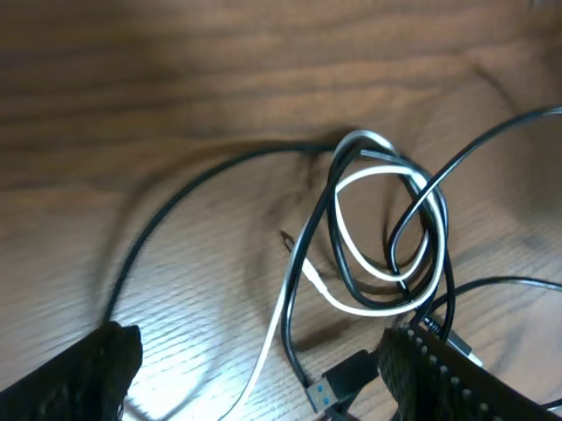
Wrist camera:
i need the depth for the point at [185, 230]
about 7.0 inches
How far off is the point at [370, 333] from whoever took this picture?
about 8.9 inches
Report the depth value at the point at [88, 388].
about 2.9 inches
Straight-line distance, the point at [88, 388] to the point at [260, 150]?
about 5.4 inches
Compared with the point at [46, 242], is the point at [210, 230] closer to the camera?
no
Using depth, how far is the point at [370, 333] from the point at [185, 230]?
about 5.0 inches
